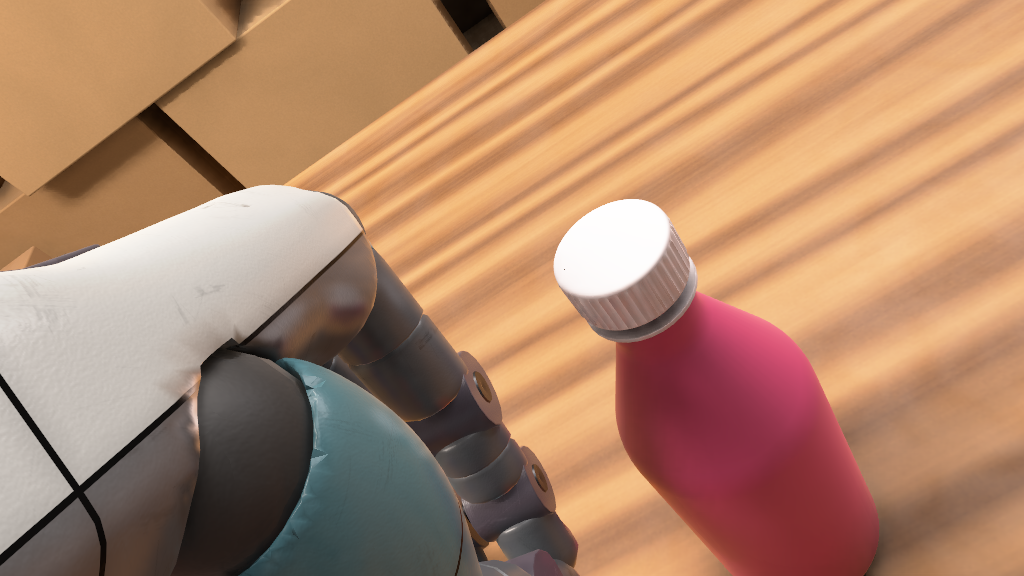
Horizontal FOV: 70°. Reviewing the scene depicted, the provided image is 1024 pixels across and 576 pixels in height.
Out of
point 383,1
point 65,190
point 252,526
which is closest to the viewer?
point 252,526

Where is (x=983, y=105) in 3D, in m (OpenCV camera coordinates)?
(0.227, -0.088, 0.354)

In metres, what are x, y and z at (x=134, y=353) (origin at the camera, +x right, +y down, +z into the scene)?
(-0.043, 0.007, 0.084)

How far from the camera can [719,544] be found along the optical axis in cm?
23.2

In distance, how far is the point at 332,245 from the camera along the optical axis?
13.6 centimetres

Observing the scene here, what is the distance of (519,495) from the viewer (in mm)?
191

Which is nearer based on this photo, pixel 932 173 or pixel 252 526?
pixel 252 526

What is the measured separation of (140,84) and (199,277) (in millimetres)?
1916

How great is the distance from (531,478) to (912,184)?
260mm

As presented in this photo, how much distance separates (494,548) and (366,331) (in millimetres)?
214

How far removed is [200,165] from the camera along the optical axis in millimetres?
2027

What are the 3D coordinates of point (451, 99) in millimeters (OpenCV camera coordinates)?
(-53, -166, 647)

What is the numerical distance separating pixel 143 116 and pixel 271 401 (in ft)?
6.80

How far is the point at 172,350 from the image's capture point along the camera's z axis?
8.8cm

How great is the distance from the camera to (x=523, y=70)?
612 mm

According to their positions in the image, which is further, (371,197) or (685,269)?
(371,197)

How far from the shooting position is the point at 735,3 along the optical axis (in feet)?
1.68

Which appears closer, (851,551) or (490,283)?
(851,551)

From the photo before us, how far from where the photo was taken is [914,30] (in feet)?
1.34

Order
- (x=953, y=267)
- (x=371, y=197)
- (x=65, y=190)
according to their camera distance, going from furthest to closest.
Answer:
(x=65, y=190), (x=371, y=197), (x=953, y=267)

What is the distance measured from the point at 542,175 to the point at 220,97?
1.58m

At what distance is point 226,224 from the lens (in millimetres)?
116
